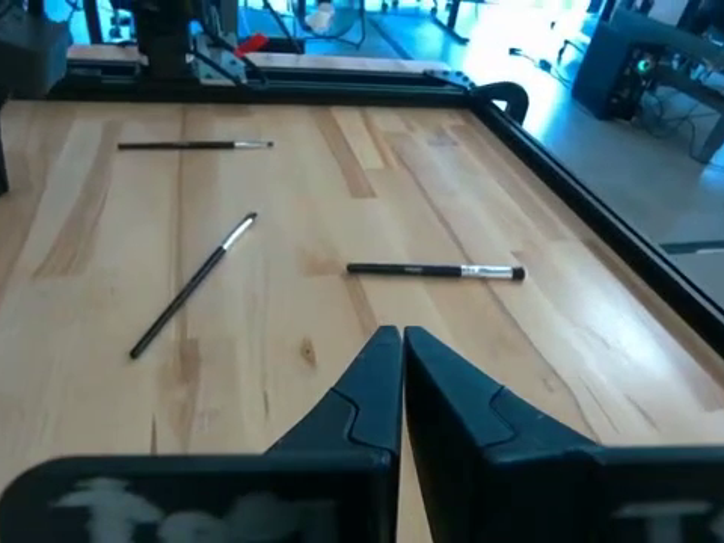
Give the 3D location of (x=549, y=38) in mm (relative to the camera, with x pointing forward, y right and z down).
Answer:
(3981, 1538, -1909)

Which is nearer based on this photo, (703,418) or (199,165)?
(703,418)

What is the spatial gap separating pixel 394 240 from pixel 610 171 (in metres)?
2.524

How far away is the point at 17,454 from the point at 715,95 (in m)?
3.524

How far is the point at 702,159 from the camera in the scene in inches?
110.90

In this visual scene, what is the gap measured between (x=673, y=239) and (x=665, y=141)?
122.0 centimetres

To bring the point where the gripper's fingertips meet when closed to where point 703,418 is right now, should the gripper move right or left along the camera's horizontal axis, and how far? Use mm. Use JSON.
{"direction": "right", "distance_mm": 191}

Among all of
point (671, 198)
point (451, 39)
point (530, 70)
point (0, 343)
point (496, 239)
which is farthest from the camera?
point (451, 39)

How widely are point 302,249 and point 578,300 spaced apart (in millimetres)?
205

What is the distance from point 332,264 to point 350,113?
10.92 inches

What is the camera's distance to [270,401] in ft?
0.854

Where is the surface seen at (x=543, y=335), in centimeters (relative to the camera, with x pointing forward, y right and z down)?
(32.6, 12.1, 4.2)

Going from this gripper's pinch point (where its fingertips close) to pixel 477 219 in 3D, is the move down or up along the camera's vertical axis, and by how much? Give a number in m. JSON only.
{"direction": "up", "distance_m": 0.063}

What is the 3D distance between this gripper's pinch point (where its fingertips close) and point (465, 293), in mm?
247

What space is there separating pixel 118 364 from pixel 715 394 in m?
0.356

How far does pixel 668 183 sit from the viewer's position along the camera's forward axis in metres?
2.508

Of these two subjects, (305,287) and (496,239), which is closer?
(305,287)

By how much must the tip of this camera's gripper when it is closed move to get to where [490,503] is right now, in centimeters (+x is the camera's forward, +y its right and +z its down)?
(-5.1, 0.5, 1.0)

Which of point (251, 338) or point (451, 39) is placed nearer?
point (251, 338)

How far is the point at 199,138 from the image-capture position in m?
0.477

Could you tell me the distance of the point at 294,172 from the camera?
449 millimetres

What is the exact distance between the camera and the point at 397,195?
0.441 meters

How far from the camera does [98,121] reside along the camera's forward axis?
477 mm

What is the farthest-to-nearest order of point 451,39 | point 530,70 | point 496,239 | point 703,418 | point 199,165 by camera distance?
point 451,39 > point 530,70 > point 199,165 > point 496,239 > point 703,418

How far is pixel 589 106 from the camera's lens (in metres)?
3.143

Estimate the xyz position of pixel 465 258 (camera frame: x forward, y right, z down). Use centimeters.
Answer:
(38.1, 8.0, -1.0)

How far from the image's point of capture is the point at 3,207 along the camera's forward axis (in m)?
0.355
